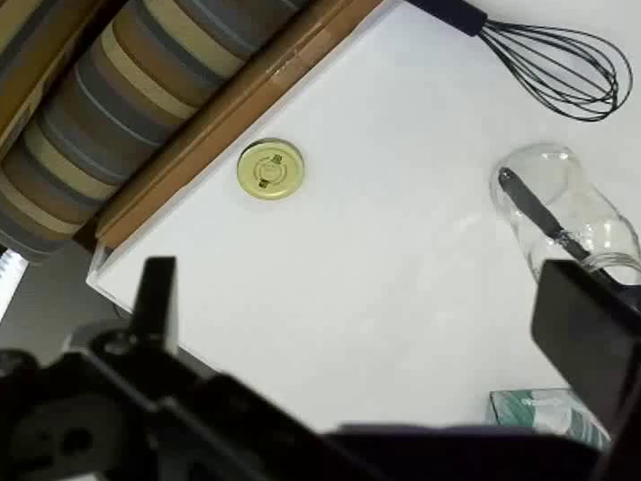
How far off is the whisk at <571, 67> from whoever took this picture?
0.591 m
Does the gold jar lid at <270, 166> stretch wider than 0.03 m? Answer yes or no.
Yes
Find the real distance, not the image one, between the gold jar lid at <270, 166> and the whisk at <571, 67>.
0.286 m
